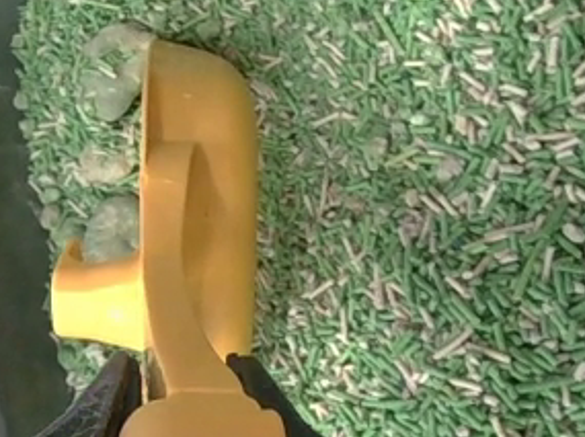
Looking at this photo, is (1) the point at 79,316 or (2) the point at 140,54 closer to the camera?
(1) the point at 79,316

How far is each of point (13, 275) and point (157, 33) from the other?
99mm

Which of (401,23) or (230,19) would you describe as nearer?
(401,23)

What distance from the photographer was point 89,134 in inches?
10.68

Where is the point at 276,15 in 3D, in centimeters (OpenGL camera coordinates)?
(-0.5, 5.9, -23.7)

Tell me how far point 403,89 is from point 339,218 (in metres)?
0.037

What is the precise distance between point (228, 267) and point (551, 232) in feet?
0.237

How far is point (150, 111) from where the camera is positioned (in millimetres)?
194

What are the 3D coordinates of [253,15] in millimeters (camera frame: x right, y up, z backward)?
(-12, 60, -242)

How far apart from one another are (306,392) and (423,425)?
0.082 meters

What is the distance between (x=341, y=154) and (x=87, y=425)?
12.8 centimetres

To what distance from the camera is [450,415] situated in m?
0.188

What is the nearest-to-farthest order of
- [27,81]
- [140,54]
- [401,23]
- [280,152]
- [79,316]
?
[79,316] → [401,23] → [280,152] → [140,54] → [27,81]

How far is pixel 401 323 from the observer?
0.647 ft

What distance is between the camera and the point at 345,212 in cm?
21.5

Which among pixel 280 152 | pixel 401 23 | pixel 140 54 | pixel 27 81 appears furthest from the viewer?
pixel 27 81

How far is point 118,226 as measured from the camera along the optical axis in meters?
0.250

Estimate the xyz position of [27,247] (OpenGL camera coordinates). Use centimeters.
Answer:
(-9.5, -1.0, -28.1)

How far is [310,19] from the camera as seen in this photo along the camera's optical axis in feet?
0.750

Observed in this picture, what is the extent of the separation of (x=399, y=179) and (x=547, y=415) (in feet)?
0.213

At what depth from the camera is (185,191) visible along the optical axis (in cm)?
18.5

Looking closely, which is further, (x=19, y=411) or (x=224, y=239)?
(x=19, y=411)

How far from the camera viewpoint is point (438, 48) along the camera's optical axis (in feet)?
0.656
